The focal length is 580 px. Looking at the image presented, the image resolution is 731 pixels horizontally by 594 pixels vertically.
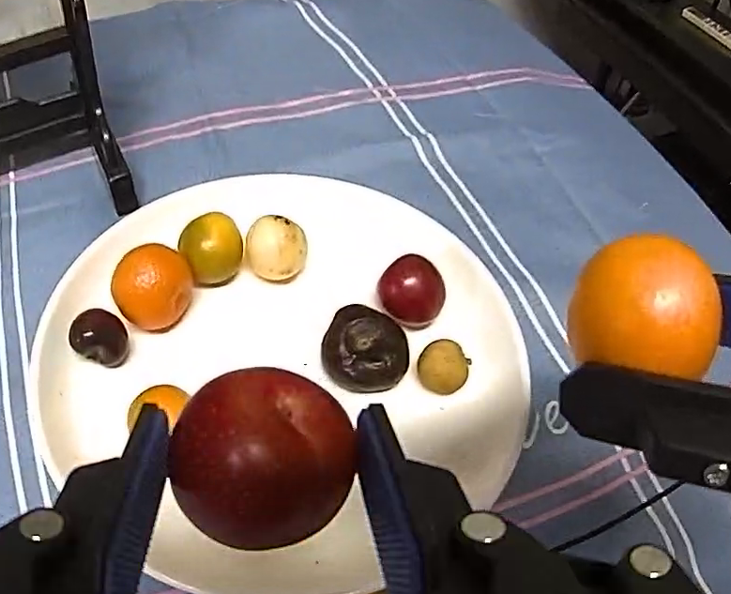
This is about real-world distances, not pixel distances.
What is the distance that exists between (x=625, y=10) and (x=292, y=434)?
3.810 feet

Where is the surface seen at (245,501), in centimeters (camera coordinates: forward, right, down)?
(10.5, -2.2, 4.0)

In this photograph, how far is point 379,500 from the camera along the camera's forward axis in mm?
101

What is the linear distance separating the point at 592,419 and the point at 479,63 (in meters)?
0.462

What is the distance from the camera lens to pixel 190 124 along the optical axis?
412 millimetres

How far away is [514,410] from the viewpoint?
0.282 meters

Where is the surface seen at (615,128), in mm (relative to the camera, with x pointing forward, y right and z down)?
(494, 242, -153)

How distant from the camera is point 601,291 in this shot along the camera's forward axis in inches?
4.43

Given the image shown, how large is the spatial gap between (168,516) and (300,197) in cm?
20.7

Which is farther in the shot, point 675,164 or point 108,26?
point 675,164

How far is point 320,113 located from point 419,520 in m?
0.390

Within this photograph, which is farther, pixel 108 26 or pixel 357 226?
pixel 108 26

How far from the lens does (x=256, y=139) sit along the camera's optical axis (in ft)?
1.335

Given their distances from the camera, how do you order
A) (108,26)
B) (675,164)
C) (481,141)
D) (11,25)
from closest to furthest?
(481,141) → (108,26) → (11,25) → (675,164)

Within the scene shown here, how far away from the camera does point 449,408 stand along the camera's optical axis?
11.98 inches

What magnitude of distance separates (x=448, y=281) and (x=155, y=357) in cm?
17.4

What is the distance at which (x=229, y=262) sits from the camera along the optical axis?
321 mm

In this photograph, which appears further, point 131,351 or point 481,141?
point 481,141

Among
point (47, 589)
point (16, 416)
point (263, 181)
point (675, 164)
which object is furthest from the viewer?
point (675, 164)

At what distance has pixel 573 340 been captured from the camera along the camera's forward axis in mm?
119

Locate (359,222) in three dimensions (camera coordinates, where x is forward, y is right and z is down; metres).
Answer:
(0.358, -0.003, -0.046)

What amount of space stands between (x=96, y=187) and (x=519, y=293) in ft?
0.990

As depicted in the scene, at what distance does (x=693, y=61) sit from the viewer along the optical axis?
0.850 m
